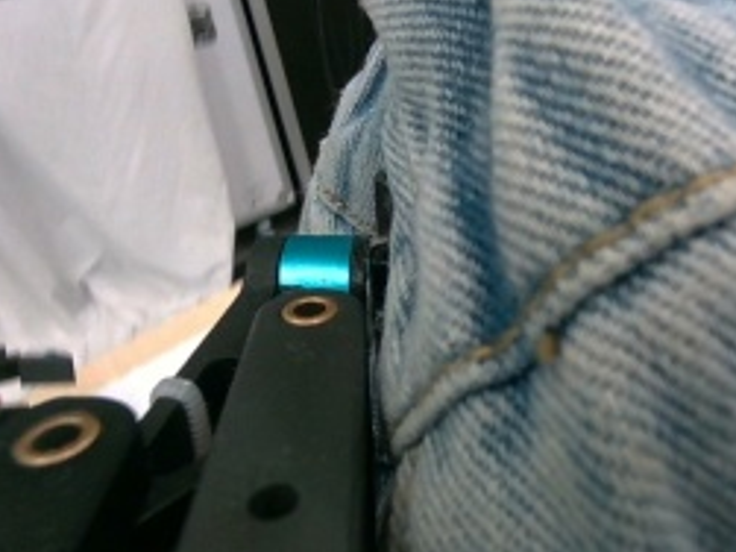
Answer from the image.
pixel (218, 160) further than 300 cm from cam Nope
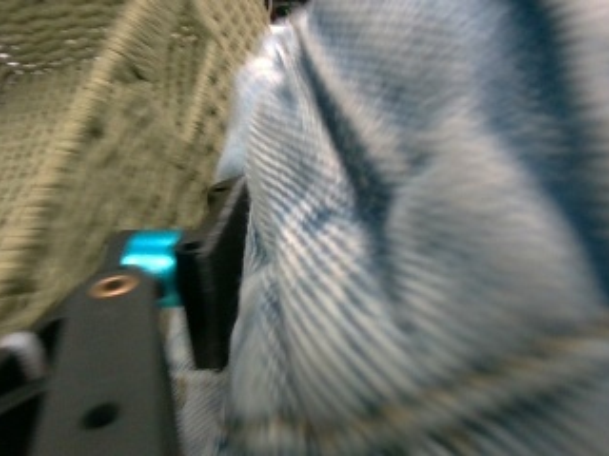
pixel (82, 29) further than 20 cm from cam Yep
